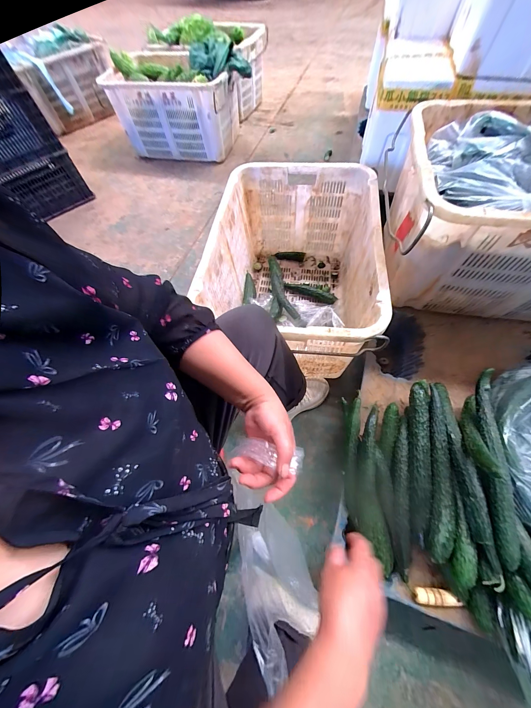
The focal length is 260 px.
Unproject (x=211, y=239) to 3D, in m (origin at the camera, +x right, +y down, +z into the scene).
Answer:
(-0.142, -0.306, 0.683)

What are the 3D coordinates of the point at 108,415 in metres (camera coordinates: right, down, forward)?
(-0.110, 0.043, 0.182)

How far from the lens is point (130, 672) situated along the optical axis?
13.2 centimetres

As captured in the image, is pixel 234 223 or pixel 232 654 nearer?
pixel 232 654

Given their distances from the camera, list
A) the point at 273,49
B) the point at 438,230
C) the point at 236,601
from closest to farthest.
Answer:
the point at 438,230, the point at 236,601, the point at 273,49

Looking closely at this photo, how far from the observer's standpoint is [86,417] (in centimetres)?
17.0

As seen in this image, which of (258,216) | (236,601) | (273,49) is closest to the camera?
(236,601)

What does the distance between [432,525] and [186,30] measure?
2111mm

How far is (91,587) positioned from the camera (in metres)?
0.14

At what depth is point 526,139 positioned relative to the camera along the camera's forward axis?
584 millimetres

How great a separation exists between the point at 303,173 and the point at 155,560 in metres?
1.05

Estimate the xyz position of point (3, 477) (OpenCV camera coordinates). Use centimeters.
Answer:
(-12.4, 5.8, 12.3)

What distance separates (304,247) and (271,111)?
1184 mm

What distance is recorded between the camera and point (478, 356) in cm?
72.1

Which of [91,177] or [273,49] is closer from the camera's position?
[91,177]

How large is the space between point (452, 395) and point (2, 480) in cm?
83.9

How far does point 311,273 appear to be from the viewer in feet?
3.55

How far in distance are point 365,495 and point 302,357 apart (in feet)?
1.17

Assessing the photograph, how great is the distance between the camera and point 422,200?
536mm

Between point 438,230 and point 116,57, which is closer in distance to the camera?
point 438,230

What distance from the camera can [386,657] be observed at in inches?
22.57

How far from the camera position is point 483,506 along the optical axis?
451 mm

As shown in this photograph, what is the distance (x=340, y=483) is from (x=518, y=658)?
15.23 inches
